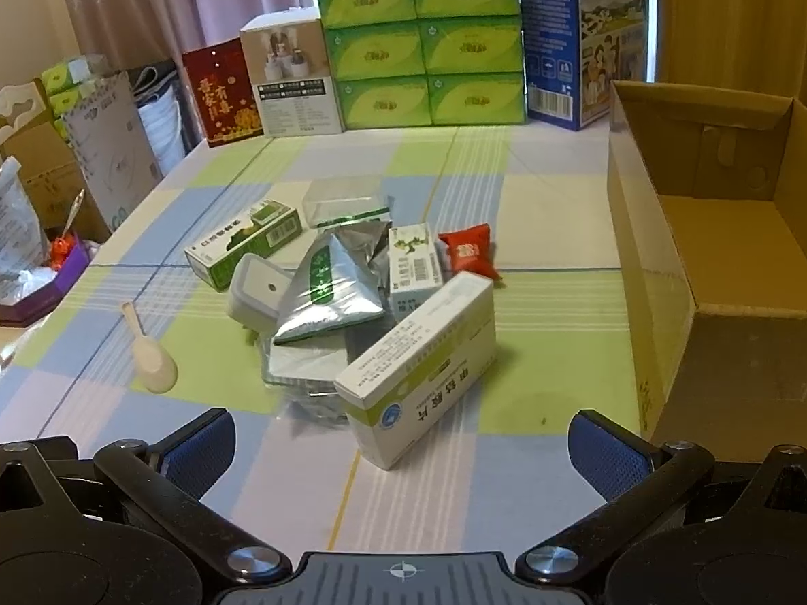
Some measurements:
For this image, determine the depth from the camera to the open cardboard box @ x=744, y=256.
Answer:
about 0.409m
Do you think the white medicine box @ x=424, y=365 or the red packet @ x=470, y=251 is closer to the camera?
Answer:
the white medicine box
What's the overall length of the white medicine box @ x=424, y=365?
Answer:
about 0.126m
